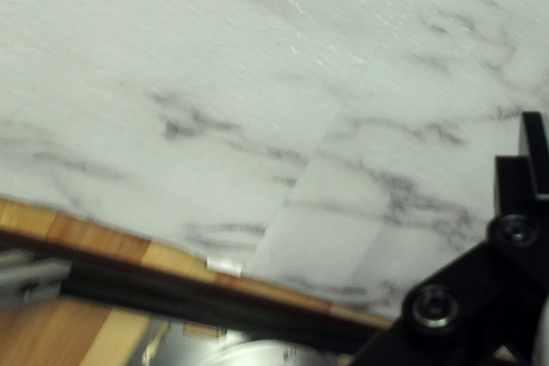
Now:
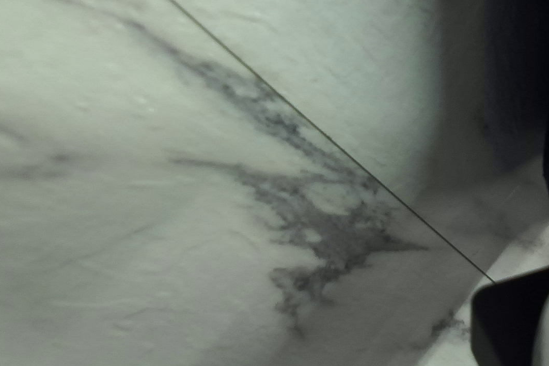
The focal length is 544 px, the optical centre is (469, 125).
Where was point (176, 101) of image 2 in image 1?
out of view
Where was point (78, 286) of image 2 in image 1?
out of view
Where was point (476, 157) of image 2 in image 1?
out of view
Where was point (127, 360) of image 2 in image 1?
out of view
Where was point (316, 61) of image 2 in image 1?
out of view
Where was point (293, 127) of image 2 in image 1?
out of view
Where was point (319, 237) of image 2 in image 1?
out of view
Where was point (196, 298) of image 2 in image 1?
out of view
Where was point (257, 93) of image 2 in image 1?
out of view
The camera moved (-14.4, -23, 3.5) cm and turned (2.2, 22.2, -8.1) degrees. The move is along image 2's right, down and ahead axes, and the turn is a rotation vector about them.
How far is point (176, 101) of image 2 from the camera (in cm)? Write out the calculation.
Match in image 1: out of view, so can't triangulate
Depth by eye ≈ 11.9 cm
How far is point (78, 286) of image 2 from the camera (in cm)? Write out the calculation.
Match in image 1: out of view, so can't triangulate
Depth by eye ≈ 12.1 cm
